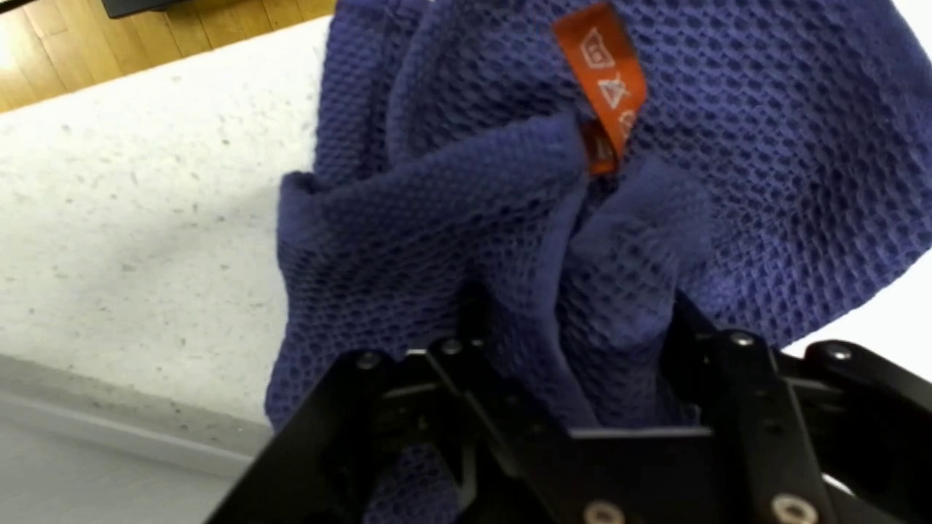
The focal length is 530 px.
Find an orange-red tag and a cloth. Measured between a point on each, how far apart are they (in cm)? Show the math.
Orange-red tag: at (593, 41), depth ~ 14.2 cm
Cloth: at (759, 212), depth ~ 15.9 cm
Gap across the image ~ 6.9 cm
Depth gap = 15.9 - 14.2 = 1.7 cm
Total distance = sqrt(gap across the image**2 + depth gap**2) = sqrt(6.9**2 + 1.7**2) = 7.1 cm
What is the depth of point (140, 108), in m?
0.152
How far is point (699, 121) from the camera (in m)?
0.149
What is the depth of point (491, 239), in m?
0.139
